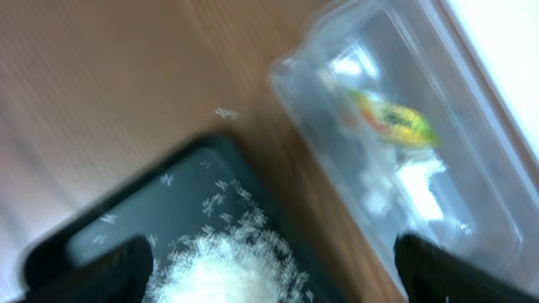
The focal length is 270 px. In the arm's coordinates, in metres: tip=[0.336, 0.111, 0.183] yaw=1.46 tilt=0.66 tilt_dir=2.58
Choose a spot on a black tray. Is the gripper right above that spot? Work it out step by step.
Black tray: pixel (152, 209)
Where the gripper would land: (208, 208)
Gap right in the picture ≈ -0.052 m
Gap up in the picture ≈ -0.001 m
Picture right, in the arm's axes = (cos(yaw), sin(yaw)) = (cos(1.46), sin(1.46)) = (0.111, 0.994)
Picture up, in the arm's axes = (-sin(yaw), cos(yaw)) = (-0.994, 0.111)
Move = gap right × picture right + gap up × picture up = -0.052 × (0.111, 0.994) + (-0.001) × (-0.994, 0.111) = (-0.005, -0.052) m
Target = tip + move = (0.336, 0.111) + (-0.005, -0.052) = (0.331, 0.059) m
Distance to move = √((-0.005)² + (-0.052)²) = 0.052 m
Lined up (within 0.02 m)? 0.052 ≥ 0.02, so no
